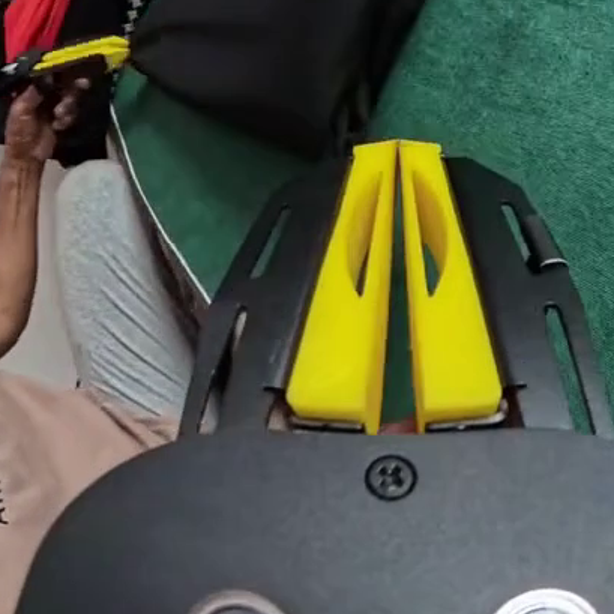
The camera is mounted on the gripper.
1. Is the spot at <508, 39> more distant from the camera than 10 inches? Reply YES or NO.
NO.
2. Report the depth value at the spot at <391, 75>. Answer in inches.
7.8 inches.
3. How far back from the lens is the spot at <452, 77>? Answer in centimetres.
16.8 centimetres.
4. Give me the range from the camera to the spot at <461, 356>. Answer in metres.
0.069 metres.
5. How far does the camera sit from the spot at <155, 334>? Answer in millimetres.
506 millimetres.
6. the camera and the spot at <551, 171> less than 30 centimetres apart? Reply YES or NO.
YES.
